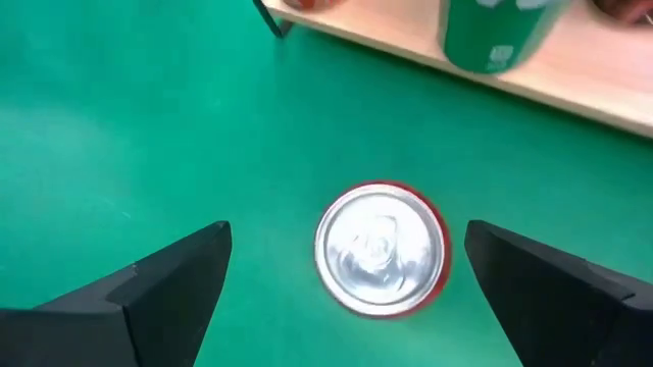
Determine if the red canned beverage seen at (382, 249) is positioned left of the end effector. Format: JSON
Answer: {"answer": false}
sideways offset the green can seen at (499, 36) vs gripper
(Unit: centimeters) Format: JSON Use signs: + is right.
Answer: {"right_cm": 8}
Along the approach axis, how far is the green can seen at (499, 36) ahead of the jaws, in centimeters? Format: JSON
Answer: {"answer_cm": 10}
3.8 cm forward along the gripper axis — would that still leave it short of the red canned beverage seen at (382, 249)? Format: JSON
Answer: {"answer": false}
